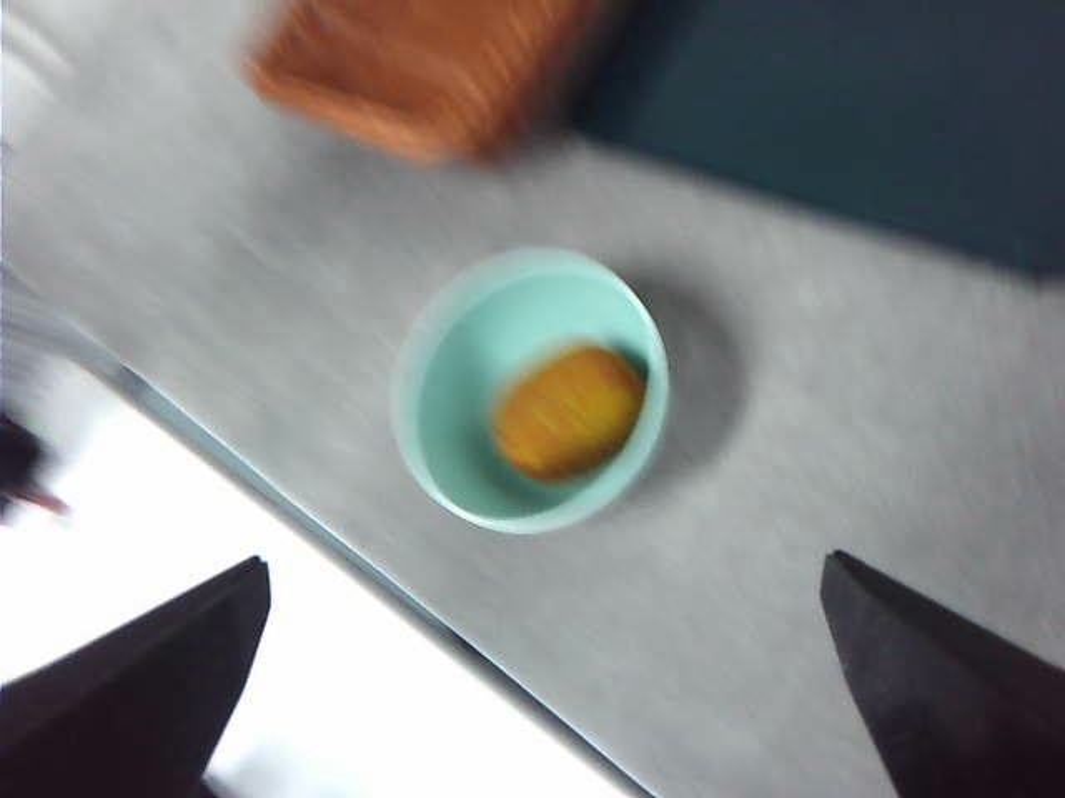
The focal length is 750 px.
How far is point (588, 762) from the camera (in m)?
0.32
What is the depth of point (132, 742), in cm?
8.9
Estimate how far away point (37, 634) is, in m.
0.46
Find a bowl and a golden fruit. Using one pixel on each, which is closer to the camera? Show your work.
Bowl: at (446, 391), depth ≈ 34.6 cm
Golden fruit: at (569, 409), depth ≈ 31.1 cm
Depths: 31.1 < 34.6
Closer to the camera: golden fruit
